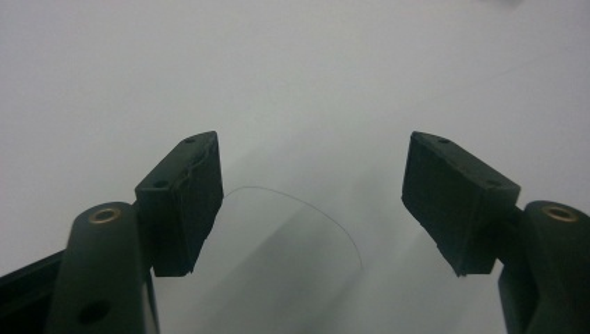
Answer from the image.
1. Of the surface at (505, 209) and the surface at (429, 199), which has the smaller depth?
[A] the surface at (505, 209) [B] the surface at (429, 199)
[A] the surface at (505, 209)
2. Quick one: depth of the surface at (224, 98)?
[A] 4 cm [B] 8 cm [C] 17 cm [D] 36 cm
[C] 17 cm
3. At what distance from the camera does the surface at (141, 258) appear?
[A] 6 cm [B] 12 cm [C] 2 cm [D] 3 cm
[A] 6 cm
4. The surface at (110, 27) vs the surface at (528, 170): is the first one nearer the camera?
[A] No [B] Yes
[A] No
